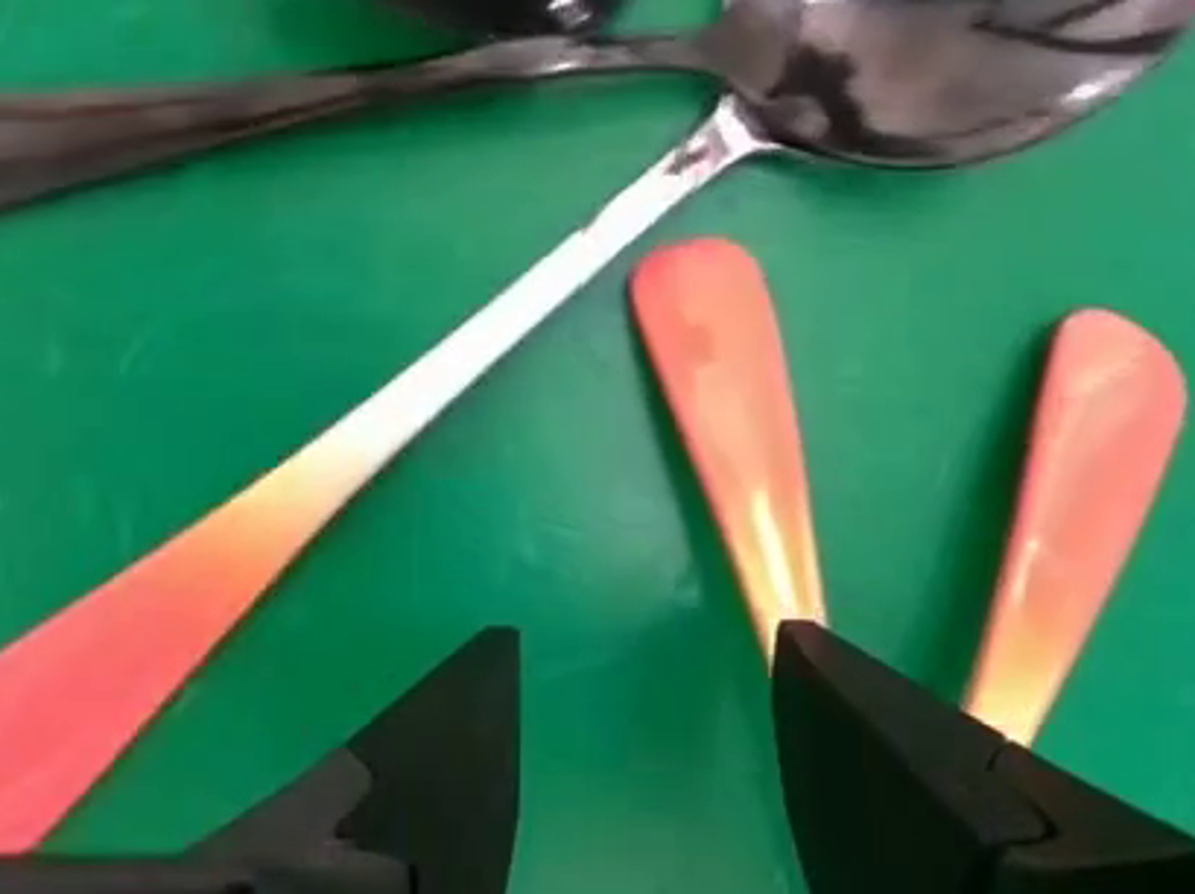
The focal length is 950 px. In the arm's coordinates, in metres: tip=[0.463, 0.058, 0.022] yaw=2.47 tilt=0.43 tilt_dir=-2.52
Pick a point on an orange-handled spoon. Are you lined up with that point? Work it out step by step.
Orange-handled spoon: pixel (734, 477)
Going straight down, the gripper lands at: (608, 654)
Offset right in the picture ≈ 0.014 m
Offset up in the picture ≈ 0.023 m
Picture right, in the arm's axes = (cos(yaw), sin(yaw)) = (cos(2.47), sin(2.47)) = (-0.783, 0.622)
Picture up, in the arm's axes = (-sin(yaw), cos(yaw)) = (-0.622, -0.783)
Move = offset right · picture right + offset up · picture up = 0.014 · (-0.783, 0.622) + 0.023 · (-0.622, -0.783) = (-0.025, -0.009) m
Target = tip + move = (0.463, 0.058) + (-0.025, -0.009) = (0.438, 0.049) m
Distance to move = √((-0.025)² + (-0.009)²) = 0.027 m
Lined up (within 0.02 m)? 0.027 ≥ 0.02, so no
